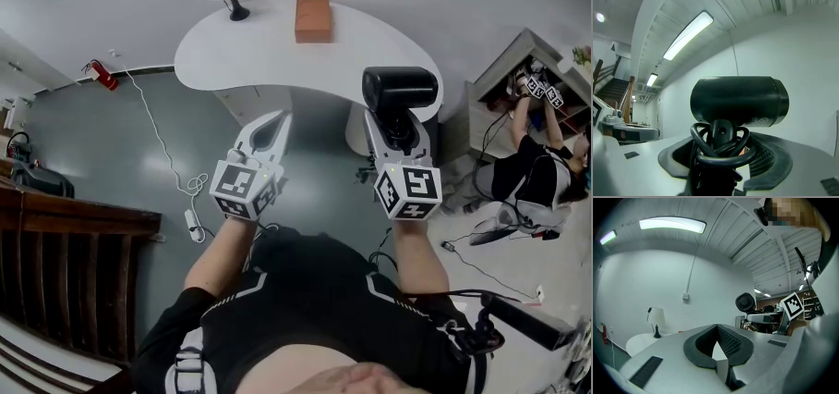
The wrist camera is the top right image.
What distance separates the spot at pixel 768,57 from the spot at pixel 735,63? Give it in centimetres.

Estimated: 42.5cm.

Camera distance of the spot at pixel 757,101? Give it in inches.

Looks like 3.2in.

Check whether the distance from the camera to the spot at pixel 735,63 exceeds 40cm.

yes

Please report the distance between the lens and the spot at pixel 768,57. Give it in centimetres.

71.7cm from the camera.

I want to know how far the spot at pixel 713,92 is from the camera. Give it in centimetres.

That's 9.4cm.

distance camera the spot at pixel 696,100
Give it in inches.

The depth is 3.9in.

